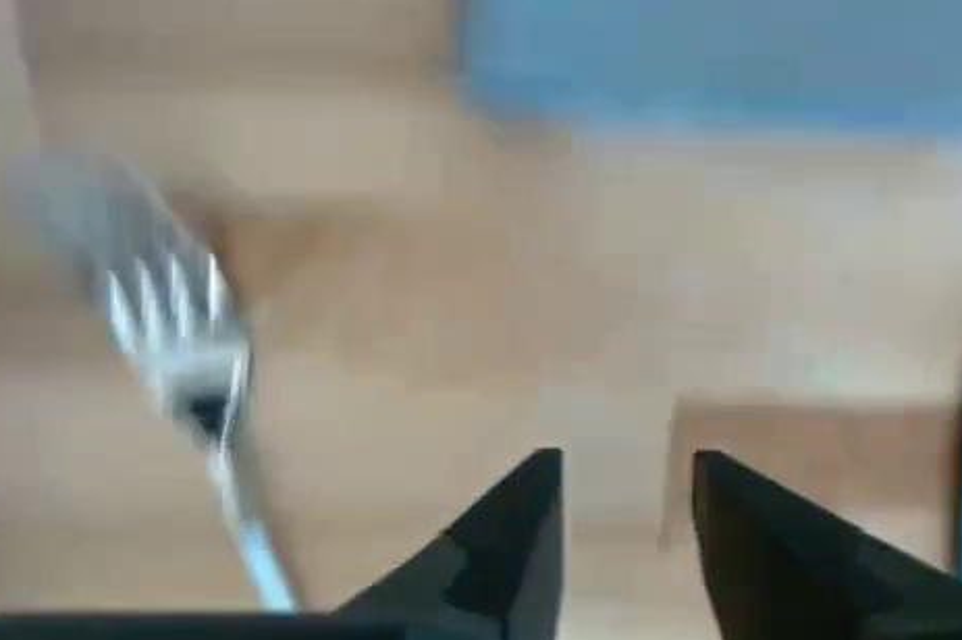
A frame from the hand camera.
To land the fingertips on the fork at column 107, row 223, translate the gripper 115 millimeters to the left, 35 millimeters up and 53 millimeters forward.
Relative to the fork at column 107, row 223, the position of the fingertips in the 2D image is lower.
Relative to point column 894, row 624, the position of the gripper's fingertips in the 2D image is higher.
